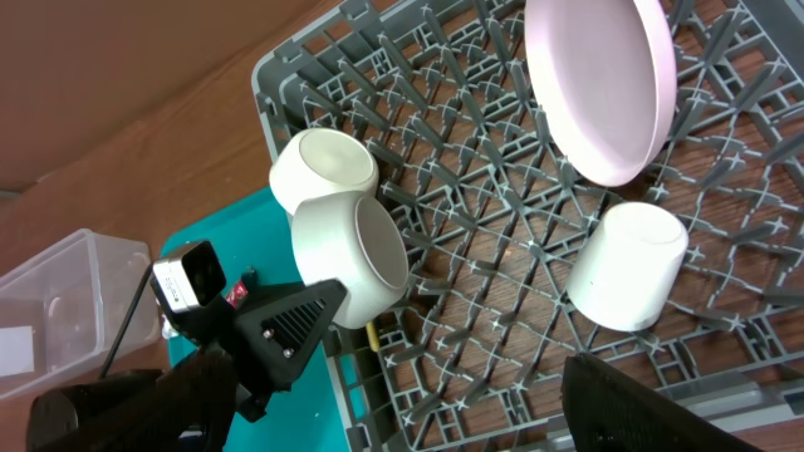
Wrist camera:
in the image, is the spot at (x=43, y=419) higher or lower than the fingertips lower
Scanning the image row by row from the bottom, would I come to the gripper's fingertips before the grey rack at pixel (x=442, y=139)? yes
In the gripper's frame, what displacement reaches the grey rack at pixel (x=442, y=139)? 4.8 centimetres right, 3.5 centimetres down, 39.4 centimetres forward
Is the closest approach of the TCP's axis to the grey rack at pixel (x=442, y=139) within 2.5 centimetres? no
